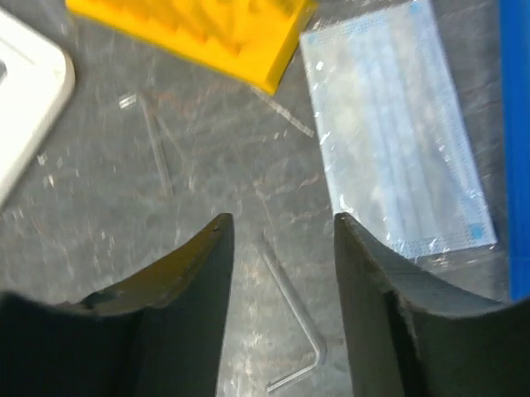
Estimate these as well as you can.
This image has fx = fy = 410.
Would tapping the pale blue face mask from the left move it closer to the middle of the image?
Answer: No
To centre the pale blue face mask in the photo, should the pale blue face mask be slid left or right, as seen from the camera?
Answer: Left
